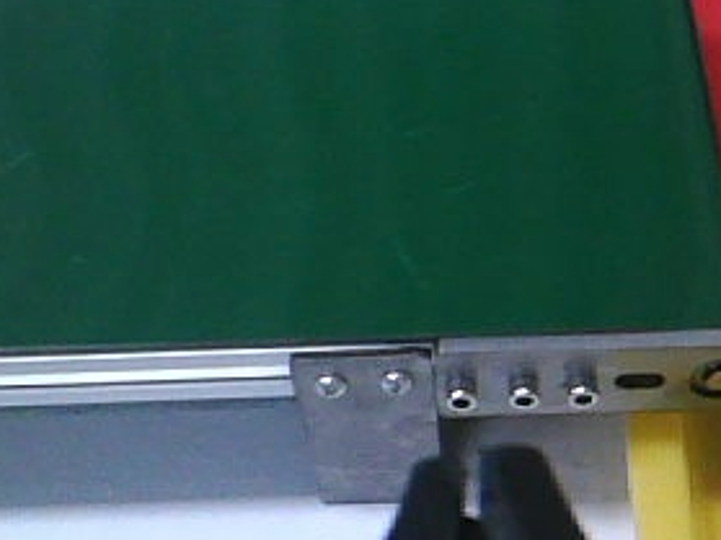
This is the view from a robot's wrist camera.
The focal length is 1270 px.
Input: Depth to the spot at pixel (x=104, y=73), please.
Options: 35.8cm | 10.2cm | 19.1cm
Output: 35.8cm
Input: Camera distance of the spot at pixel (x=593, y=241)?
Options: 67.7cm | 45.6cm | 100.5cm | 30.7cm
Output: 30.7cm
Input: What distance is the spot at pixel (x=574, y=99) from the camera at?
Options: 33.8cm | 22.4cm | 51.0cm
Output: 33.8cm
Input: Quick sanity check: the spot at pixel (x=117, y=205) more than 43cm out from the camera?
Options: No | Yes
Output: No
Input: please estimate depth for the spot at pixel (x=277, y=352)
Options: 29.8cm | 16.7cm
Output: 29.8cm
